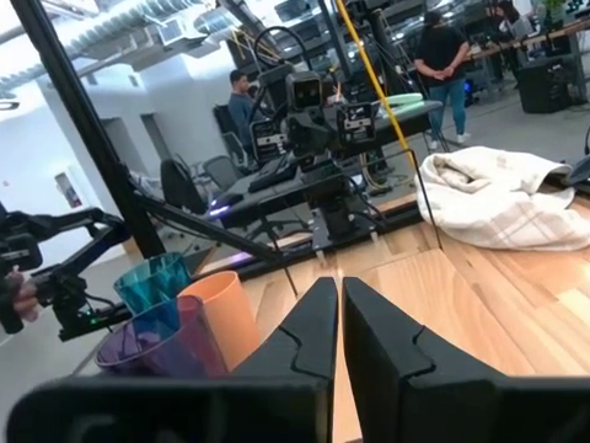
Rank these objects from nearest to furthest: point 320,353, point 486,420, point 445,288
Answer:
point 486,420 → point 320,353 → point 445,288

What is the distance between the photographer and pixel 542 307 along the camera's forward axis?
397mm

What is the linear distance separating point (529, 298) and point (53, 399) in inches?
18.63

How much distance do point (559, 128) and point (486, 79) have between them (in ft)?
6.69

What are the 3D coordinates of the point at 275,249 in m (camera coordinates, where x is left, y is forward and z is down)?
(0.036, 0.785, 0.054)

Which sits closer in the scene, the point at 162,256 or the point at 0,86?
the point at 162,256

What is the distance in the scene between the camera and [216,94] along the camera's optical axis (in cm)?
525.2

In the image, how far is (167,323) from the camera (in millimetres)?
350

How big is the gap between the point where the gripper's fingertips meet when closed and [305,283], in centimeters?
57.0

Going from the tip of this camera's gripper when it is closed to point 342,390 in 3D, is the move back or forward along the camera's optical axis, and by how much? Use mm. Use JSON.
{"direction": "forward", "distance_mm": 239}

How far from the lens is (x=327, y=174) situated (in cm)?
72.3

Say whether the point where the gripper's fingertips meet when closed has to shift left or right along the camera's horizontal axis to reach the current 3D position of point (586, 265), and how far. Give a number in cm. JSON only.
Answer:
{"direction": "right", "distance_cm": 31.3}

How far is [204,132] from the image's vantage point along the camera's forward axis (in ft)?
17.39

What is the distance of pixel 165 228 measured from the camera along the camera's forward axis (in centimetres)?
80.8

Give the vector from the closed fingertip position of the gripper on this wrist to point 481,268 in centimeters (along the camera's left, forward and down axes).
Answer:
(-22.7, 39.7, 4.2)

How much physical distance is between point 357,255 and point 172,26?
5.38 metres

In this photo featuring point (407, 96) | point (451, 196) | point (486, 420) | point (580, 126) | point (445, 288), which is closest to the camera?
point (486, 420)

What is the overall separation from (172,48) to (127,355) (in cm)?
557.5

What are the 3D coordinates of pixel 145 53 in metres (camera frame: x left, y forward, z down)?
(1.903, 5.145, -2.146)

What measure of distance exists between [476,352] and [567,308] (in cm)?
10.5

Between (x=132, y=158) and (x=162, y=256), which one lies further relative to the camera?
(x=132, y=158)

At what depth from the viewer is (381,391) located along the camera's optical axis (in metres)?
0.07

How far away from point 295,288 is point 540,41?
5.28m

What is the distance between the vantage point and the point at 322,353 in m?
0.07

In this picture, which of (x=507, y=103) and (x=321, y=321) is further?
(x=507, y=103)

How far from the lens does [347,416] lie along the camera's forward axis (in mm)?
315

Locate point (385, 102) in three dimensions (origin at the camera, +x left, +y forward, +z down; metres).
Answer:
(-0.239, 1.044, -0.312)
